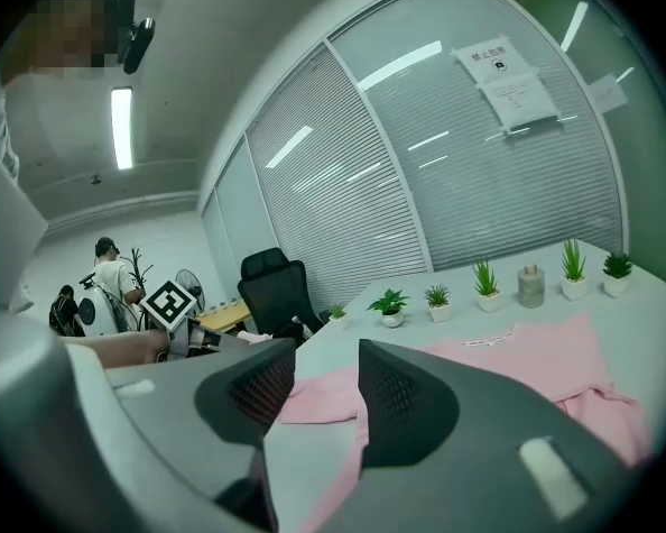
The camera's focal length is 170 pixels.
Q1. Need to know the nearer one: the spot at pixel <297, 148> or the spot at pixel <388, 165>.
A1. Should be the spot at pixel <388, 165>.

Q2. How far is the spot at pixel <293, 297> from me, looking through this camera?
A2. About 119.2 cm.

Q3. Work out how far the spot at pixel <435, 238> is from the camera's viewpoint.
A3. Close to 74.3 cm.

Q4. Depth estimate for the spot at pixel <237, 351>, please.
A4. About 7.1 cm.

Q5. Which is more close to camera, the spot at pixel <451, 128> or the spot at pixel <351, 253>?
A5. Looks like the spot at pixel <451, 128>.

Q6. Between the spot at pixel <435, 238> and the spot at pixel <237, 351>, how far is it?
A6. Somewhere around 88.1 cm.

